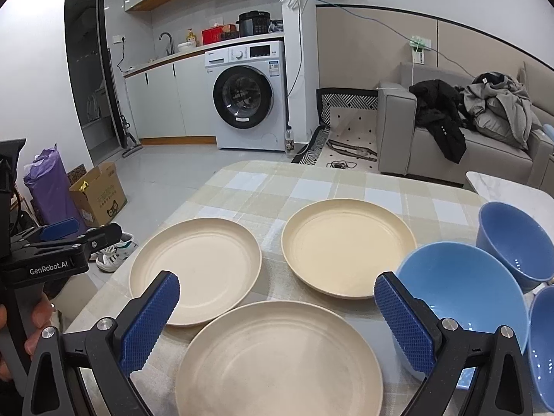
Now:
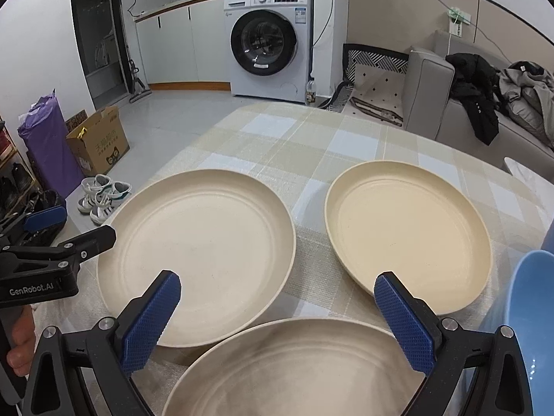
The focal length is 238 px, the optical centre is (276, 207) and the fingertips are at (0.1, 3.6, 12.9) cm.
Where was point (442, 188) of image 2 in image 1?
[379, 212]
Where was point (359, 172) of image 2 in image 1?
[310, 210]
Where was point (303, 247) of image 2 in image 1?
[269, 264]
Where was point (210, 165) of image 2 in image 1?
[203, 215]
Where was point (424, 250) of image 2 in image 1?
[359, 259]
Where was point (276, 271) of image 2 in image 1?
[251, 279]
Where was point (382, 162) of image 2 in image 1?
[329, 200]
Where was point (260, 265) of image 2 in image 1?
[241, 276]
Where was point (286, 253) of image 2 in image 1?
[255, 268]
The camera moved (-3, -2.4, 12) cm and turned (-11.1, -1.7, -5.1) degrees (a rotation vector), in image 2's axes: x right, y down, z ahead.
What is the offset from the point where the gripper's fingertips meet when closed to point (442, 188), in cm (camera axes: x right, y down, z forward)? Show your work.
Same point in image 1: (379, 212)
Lens distortion: too large to triangulate
Estimated depth ≈ 26.5 cm
Right of the camera ≈ 22.6 cm
Down from the camera ≈ -2.6 cm
Offset = (right, down, depth) − fingertips = (22.6, -2.6, 26.5) − (0.1, 3.6, 12.9) = (22.5, -6.2, 13.6) cm
Between the fingers? no
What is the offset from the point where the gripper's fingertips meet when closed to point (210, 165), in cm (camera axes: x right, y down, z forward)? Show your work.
Same point in image 1: (203, 215)
Lens distortion: small
Without the rotation = (203, 215) rotated by (11.1, 1.7, 5.1) degrees = (211, 162)
Parallax in y = 162 − 165 = -3 px, too small to triangulate
Estimated depth ≈ 33.3 cm
Right of the camera ≈ -9.6 cm
Down from the camera ≈ -6.0 cm
Offset = (right, down, depth) − fingertips = (-9.6, -6.0, 33.3) − (0.1, 3.6, 12.9) = (-9.7, -9.6, 20.4) cm
Between the fingers? no
